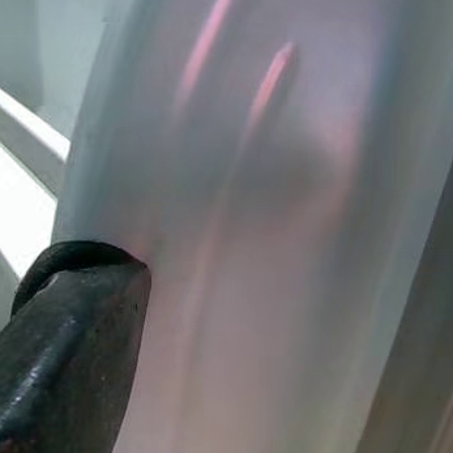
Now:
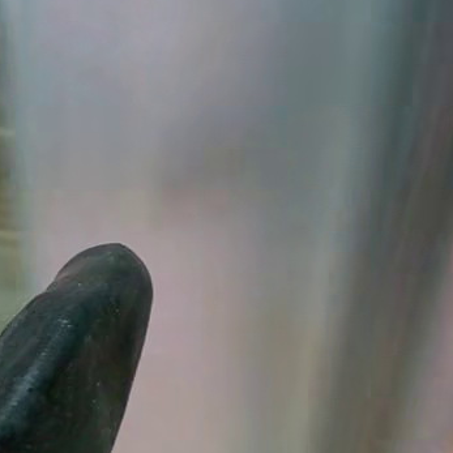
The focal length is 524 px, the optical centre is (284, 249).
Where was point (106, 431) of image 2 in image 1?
on the gripper
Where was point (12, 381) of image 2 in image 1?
on the gripper
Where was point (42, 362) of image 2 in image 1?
on the gripper
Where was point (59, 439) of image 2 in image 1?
on the gripper
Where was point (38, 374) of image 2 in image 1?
on the gripper
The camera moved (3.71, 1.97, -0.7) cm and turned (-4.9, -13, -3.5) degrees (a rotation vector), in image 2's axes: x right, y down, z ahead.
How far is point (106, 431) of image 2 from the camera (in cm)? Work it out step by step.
In image 1: it moves with the camera, so can't triangulate
Depth by eye ~ 7.6 cm
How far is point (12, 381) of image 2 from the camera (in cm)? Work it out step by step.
In image 1: it moves with the camera, so can't triangulate
Depth by eye ~ 5.9 cm
